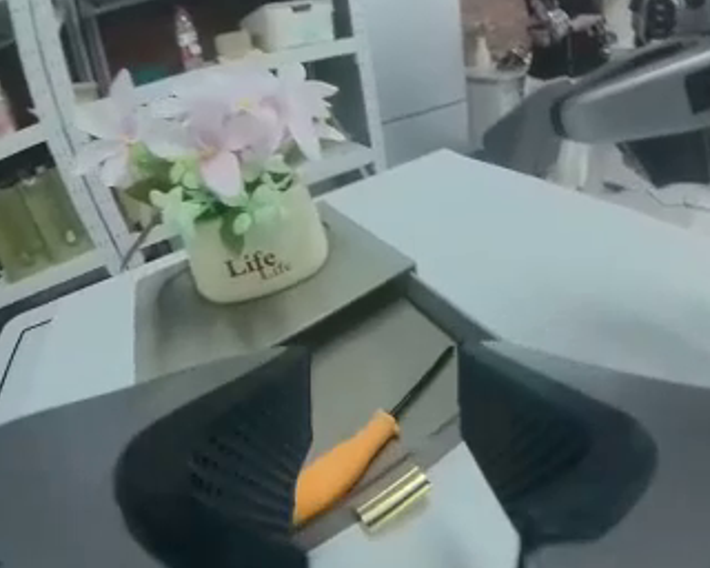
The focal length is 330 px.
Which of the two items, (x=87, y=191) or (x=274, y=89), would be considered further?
(x=87, y=191)

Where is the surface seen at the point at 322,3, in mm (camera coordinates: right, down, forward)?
(-118, -881, 820)

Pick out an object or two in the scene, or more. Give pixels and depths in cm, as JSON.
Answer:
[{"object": "screwdriver", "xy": [345, 464], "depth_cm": 19.2}]

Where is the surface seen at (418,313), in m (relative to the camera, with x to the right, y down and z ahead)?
(0.056, 0.028, 0.302)

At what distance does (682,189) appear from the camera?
1622 millimetres

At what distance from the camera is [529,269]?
31.9 centimetres

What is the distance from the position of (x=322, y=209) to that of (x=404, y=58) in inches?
42.59

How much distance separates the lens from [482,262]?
1.119ft

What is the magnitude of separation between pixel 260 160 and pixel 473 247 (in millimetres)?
257

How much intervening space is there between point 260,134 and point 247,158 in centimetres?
3.1

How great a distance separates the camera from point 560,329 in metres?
0.258

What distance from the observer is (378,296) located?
12.59 inches

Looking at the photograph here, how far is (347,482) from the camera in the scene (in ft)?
0.604

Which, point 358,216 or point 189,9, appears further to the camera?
point 189,9

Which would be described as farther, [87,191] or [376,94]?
[376,94]

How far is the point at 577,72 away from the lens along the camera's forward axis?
124.6cm

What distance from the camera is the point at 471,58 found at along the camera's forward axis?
182.9 cm

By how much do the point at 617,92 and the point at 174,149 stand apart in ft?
0.772
